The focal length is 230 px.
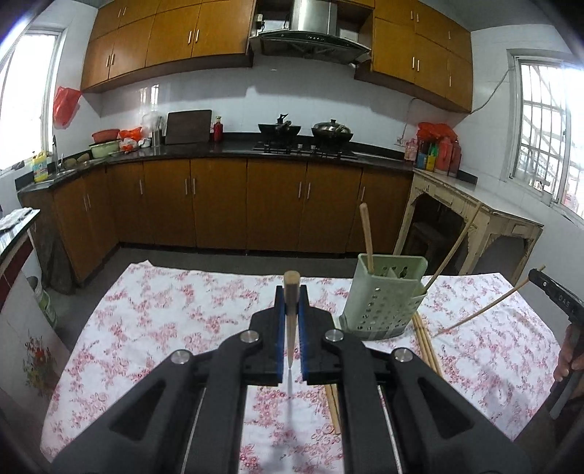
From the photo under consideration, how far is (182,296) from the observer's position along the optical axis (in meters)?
0.40

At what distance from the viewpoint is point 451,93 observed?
1.28m

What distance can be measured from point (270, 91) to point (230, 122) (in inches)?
17.14

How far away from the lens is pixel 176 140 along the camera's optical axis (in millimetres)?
1637

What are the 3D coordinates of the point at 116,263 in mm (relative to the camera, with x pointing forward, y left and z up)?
(1362, 1365, -196)

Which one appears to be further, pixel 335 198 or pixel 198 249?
pixel 198 249

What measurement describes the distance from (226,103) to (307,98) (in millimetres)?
692

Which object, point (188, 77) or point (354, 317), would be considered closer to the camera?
point (354, 317)

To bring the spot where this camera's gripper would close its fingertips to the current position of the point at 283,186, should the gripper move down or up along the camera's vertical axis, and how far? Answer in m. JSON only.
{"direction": "up", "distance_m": 0.372}

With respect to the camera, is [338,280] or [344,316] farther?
[338,280]

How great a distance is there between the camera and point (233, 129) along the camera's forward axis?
172.0cm

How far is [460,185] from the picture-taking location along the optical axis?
1134 millimetres

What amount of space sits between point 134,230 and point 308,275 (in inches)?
55.70

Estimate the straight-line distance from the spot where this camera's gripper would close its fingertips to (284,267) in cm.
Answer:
148.0

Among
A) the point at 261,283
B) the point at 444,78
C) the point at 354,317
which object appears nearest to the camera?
the point at 354,317

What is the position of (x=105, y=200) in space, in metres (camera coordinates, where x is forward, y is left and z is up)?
(1.262, 1.423, 0.289)

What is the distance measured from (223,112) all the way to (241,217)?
3.193ft

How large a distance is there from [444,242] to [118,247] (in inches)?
97.47

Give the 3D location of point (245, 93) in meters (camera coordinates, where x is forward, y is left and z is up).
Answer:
(1.585, 0.386, 1.219)

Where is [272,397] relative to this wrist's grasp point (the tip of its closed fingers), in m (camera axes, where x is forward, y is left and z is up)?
(0.124, 0.026, -0.188)

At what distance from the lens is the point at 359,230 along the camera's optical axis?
5.414 feet

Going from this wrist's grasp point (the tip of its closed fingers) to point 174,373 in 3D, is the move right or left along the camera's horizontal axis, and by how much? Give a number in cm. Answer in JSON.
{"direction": "left", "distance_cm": 3.9}

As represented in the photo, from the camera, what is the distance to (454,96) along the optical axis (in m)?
1.29

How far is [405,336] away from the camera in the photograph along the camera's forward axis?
1.193 feet

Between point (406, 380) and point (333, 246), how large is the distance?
166.7cm

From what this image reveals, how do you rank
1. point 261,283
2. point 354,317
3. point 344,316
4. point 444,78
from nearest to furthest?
point 354,317, point 344,316, point 261,283, point 444,78

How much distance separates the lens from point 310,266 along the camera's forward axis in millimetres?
1626
